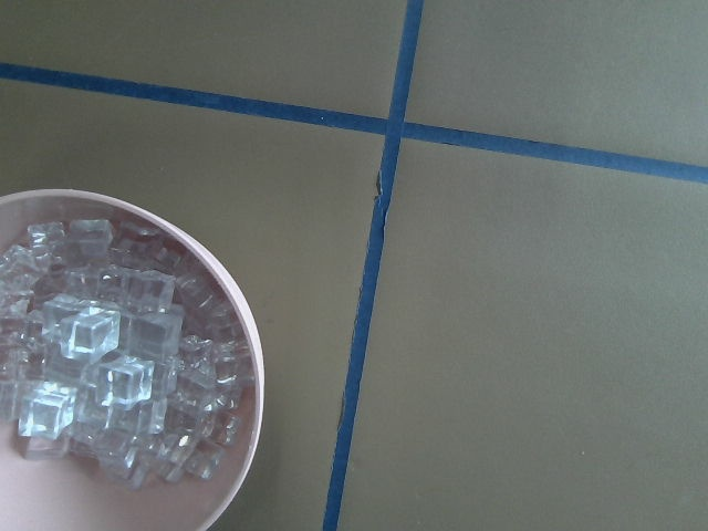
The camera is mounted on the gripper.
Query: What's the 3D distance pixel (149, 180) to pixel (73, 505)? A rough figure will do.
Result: approx. 211 mm
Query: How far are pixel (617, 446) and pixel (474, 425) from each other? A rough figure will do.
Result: approx. 99 mm
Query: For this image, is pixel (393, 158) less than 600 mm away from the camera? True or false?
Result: true
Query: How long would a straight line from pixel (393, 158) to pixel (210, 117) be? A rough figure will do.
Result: approx. 124 mm
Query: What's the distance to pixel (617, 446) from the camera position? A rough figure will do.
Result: approx. 350 mm
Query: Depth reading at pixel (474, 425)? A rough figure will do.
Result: approx. 353 mm
